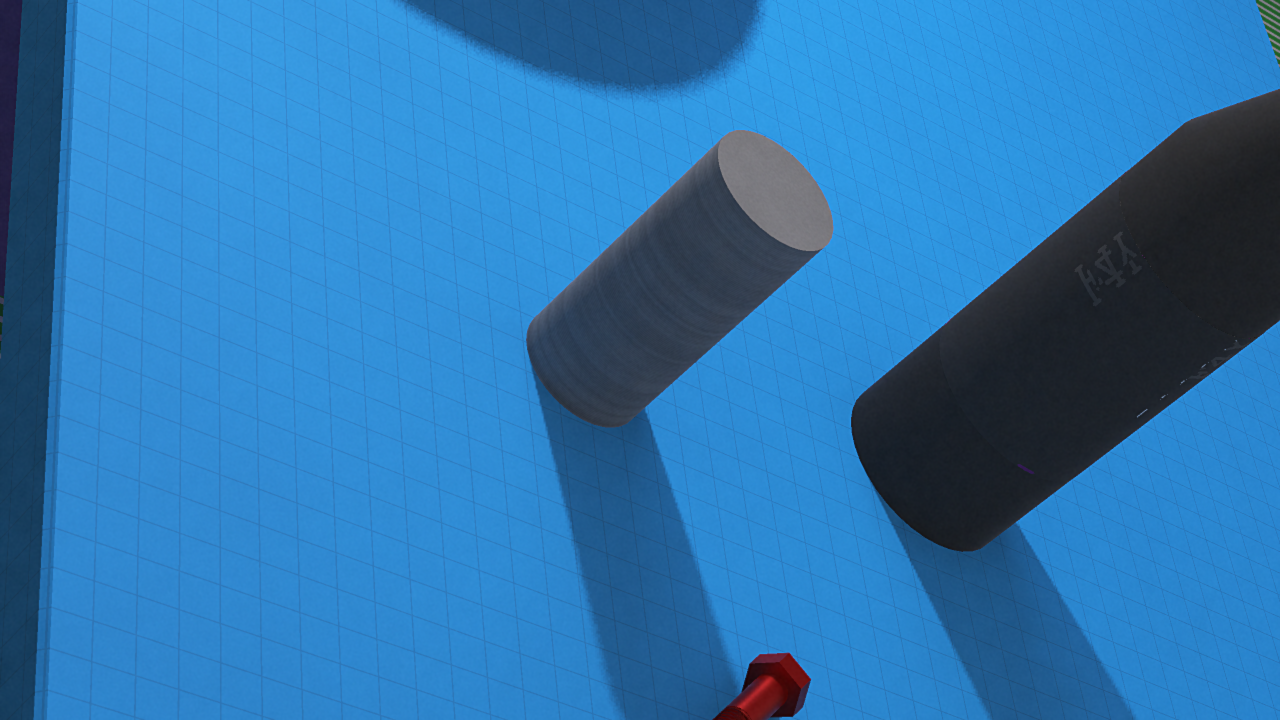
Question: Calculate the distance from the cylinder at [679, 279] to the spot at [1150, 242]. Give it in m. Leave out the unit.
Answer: 0.137

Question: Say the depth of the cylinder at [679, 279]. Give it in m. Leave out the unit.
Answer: 0.732

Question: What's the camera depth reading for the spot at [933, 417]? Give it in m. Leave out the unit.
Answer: 0.822

